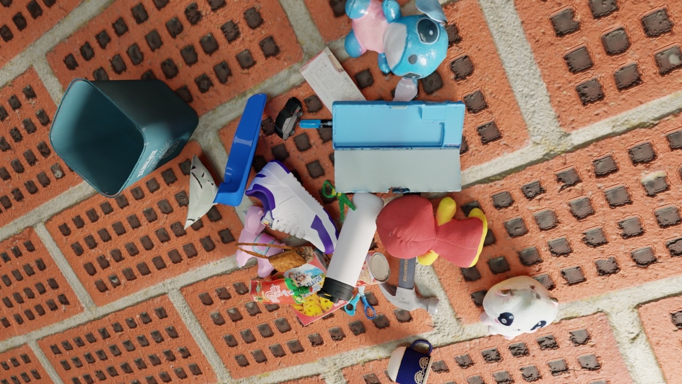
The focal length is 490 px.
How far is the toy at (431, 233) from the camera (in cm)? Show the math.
Edges: (376, 227), (486, 234)
Real size ≈ 21.4 cm
Apparent size = √((486 - 376)² + (234 - 227)²) = 110 px
Distance from the camera = focal length × real size / apparent size = 490 × 21.4 / 110 = 95.3 cm
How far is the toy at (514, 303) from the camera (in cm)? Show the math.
Edges: (482, 307), (558, 307)
Real size ≈ 15.2 cm
Apparent size = 558 - 482 = 76 px
Distance from the camera = focal length × real size / apparent size = 490 × 15.2 / 76 = 98.0 cm
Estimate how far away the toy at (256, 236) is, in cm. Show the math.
Edges: (260, 206), (260, 277)
Real size ≈ 16.3 cm
Apparent size = 277 - 206 = 71 px
Distance from the camera = focal length × real size / apparent size = 490 × 16.3 / 71 = 112.5 cm
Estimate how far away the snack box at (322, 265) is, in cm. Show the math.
Edges: (314, 250), (346, 304)
Real size ≈ 14.5 cm
Apparent size = √((346 - 314)² + (304 - 250)²) = 63 px
Distance from the camera = focal length × real size / apparent size = 490 × 14.5 / 63 = 112.8 cm
